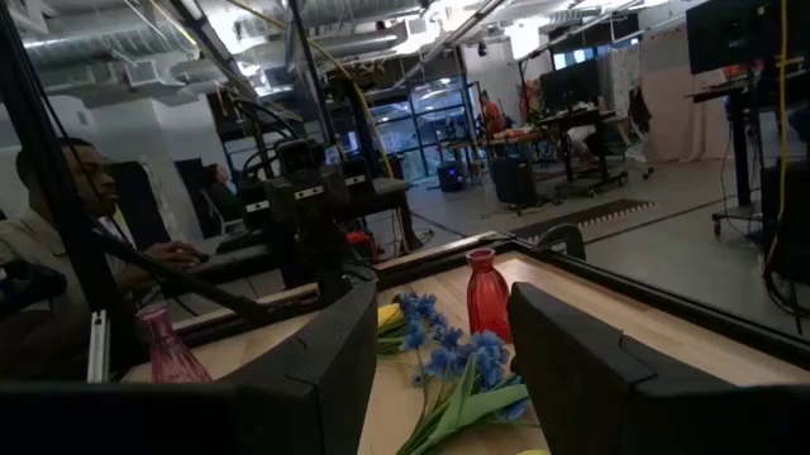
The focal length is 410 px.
the red vase seen at column 487, row 290 L/R: right
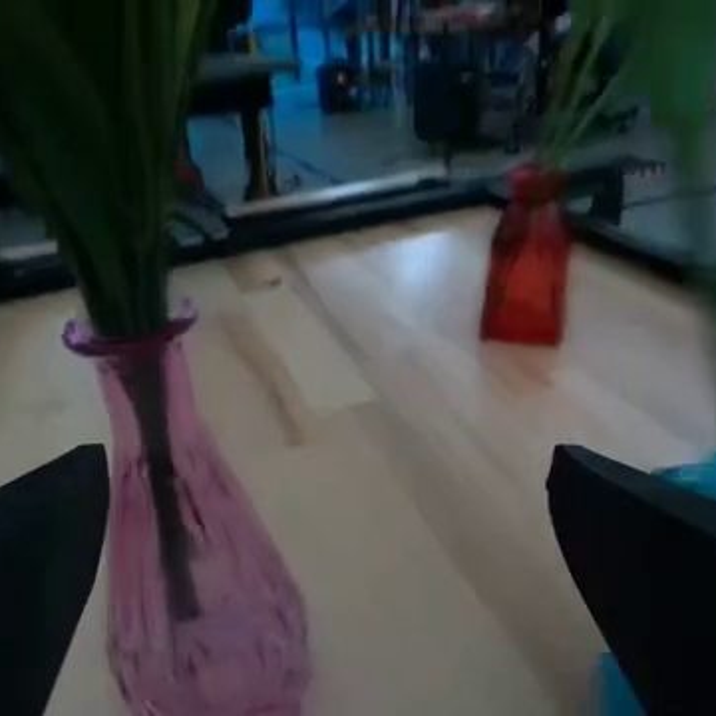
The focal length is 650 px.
the red vase seen at column 522, row 315 L/R: right
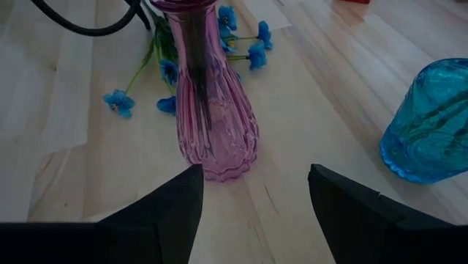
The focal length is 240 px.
the pink vase seen at column 216, row 122 L/R: left
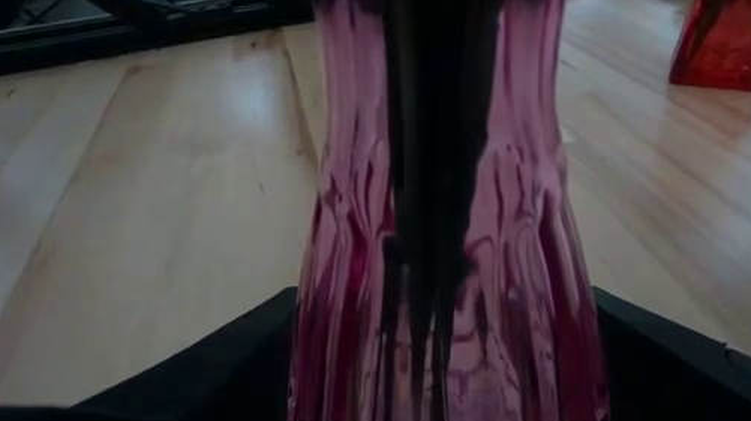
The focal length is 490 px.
the red vase seen at column 742, row 6 L/R: right
